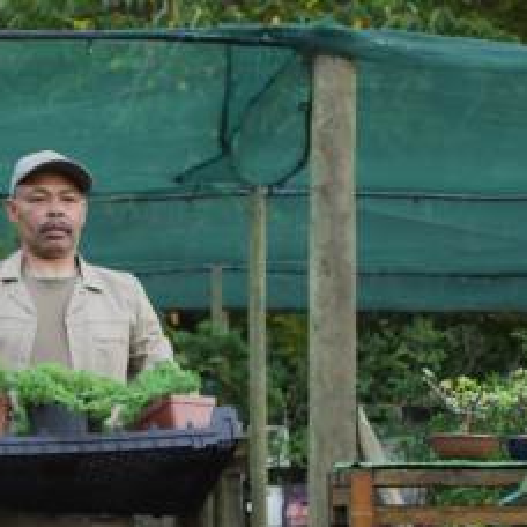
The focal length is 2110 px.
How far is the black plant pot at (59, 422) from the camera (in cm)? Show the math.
Opposite edges: (28, 420), (88, 420)
Real span ≈ 13.0 cm
Apparent span = 88 − 28 = 60 px
Distance = focal length × real span / apparent span = 2110 × 13.0 / 60 = 457.2 cm
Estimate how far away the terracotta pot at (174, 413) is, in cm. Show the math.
Opposite edges: (140, 414), (213, 413)
Real span ≈ 15.6 cm
Apparent span = √((213 − 140)² + (414 − 413)²) = 73 px
Distance = focal length × real span / apparent span = 2110 × 15.6 / 73 = 450.9 cm
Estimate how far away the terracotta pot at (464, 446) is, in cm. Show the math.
Opposite edges: (428, 445), (501, 446)
Real span ≈ 17.5 cm
Apparent span = √((501 − 428)² + (446 − 445)²) = 73 px
Distance = focal length × real span / apparent span = 2110 × 17.5 / 73 = 505.8 cm
